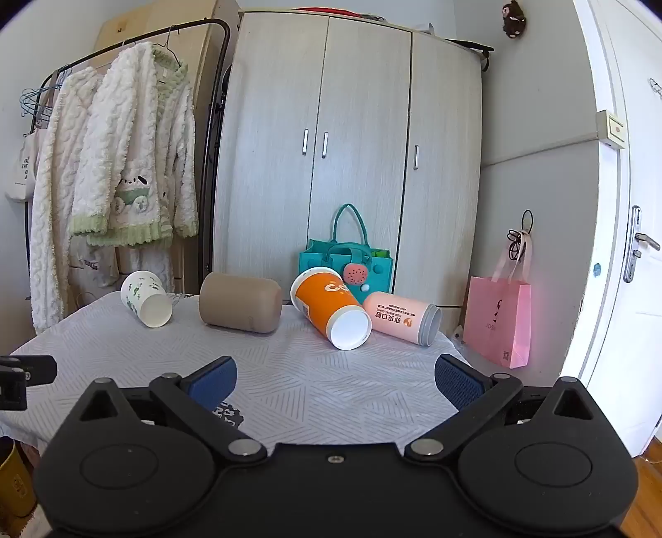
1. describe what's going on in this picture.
a gripper is facing a table covered with a pale patterned cloth, where a few cups and cup-like containers are lying on their sides. behind it are a tall light-coloured wardrobe, a clothes rack and a teal bag. a pink bag hangs on the wall near a white door at the right.
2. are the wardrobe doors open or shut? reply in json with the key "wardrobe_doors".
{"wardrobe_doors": "shut"}
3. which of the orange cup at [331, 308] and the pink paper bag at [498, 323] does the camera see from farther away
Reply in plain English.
That's the pink paper bag.
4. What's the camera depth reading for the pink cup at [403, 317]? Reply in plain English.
That's 42.8 cm.
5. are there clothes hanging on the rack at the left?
yes, some fluffy white clothes are hanging there.
